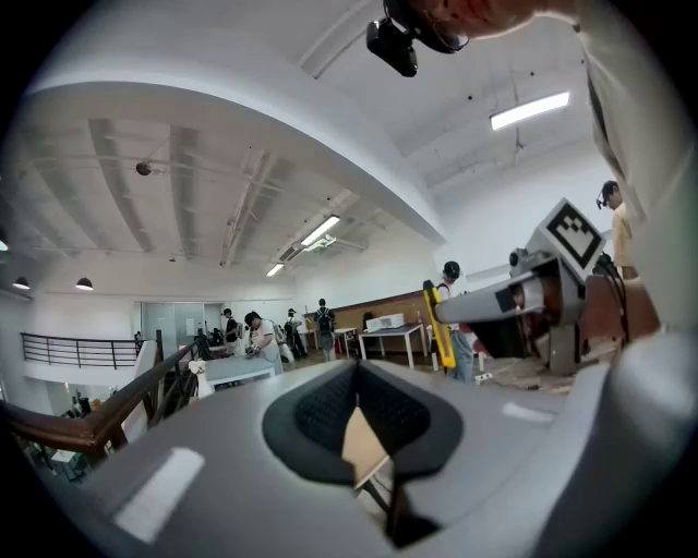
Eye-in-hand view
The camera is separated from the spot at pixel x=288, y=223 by 361.4 cm.
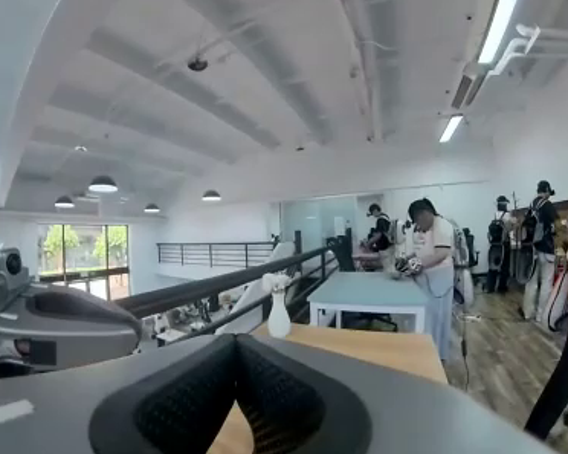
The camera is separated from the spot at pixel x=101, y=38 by 176.6 cm.
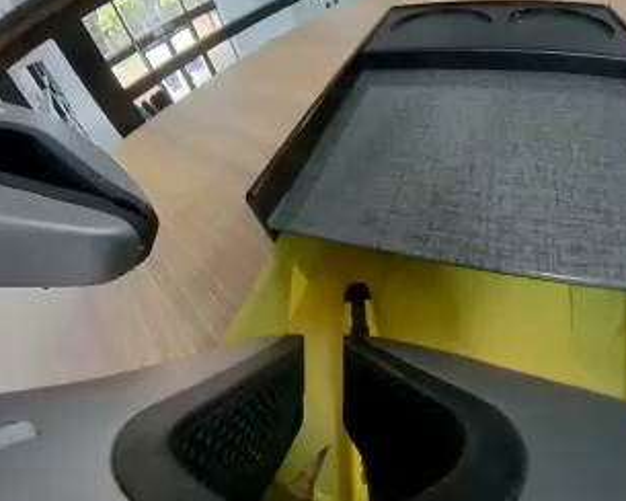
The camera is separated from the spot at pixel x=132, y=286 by 25.0 cm.
